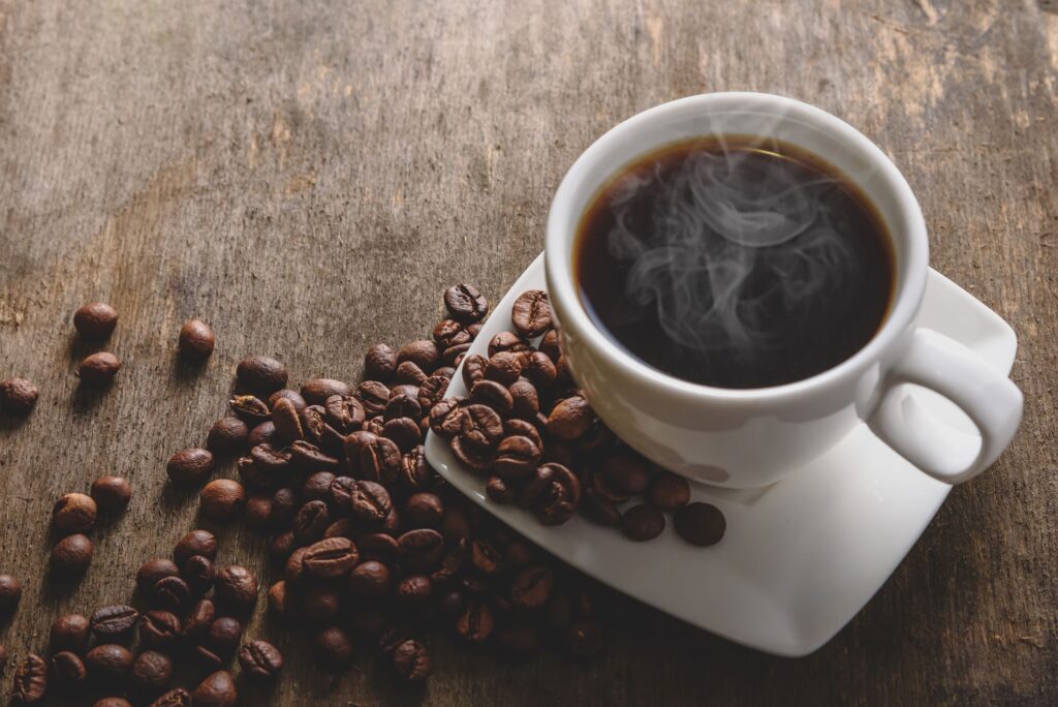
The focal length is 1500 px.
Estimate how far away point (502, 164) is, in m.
0.488
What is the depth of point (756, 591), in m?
0.369
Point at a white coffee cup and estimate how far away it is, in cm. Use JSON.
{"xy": [807, 402], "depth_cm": 32.7}
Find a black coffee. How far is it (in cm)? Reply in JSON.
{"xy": [736, 263], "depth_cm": 35.5}
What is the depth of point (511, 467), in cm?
37.8
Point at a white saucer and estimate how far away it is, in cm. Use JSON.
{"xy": [774, 526], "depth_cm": 37.7}
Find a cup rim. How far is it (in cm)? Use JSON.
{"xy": [724, 103], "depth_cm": 35.9}
